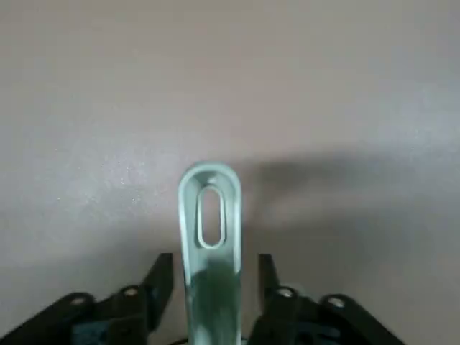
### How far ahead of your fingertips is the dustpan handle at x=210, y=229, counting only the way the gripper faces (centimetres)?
6.8

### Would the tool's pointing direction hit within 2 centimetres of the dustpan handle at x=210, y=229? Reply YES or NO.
YES.

